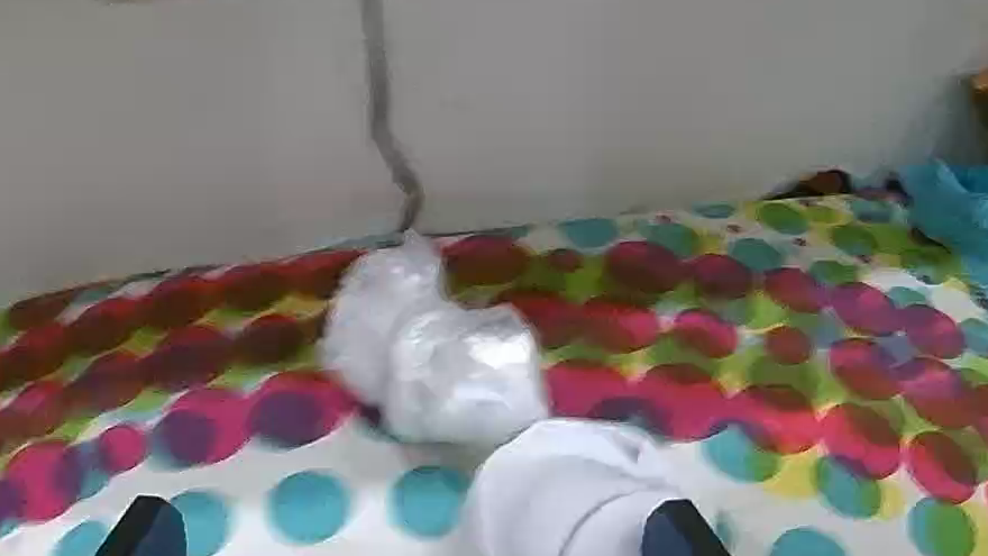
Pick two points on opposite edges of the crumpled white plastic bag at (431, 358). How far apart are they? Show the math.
True span ≈ 3.9 cm
Edges: (378, 411), (484, 307)
Span in the image = √((484 - 378)² + (411 - 307)²) = 148 px
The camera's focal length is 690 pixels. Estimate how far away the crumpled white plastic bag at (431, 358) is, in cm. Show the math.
Distance from the camera = focal length × true span / span in the image = 690 × 3.9 / 148 = 18.2 cm
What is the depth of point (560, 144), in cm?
25.9
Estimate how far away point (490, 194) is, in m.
0.271
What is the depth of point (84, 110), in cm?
22.9
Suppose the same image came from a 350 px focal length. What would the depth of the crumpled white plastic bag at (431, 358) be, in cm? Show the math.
Distance from the camera = focal length × true span / span in the image = 350 × 3.9 / 148 = 9.2 cm
